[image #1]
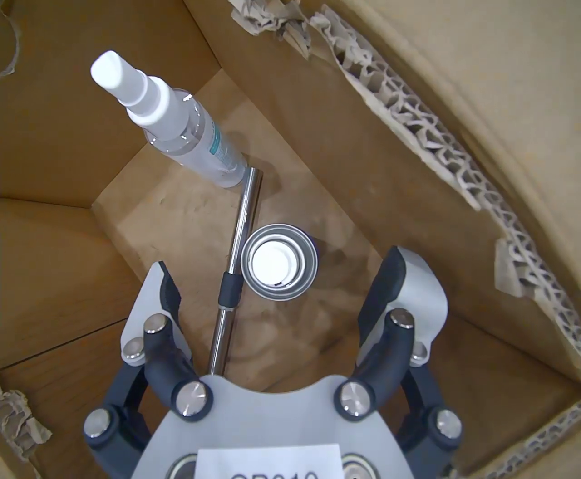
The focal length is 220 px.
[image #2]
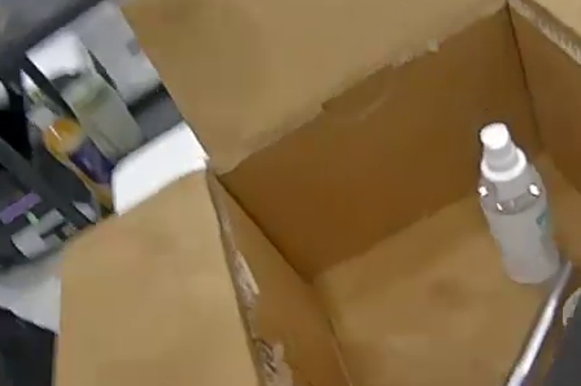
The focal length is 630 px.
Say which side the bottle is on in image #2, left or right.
right
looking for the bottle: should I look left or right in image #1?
left
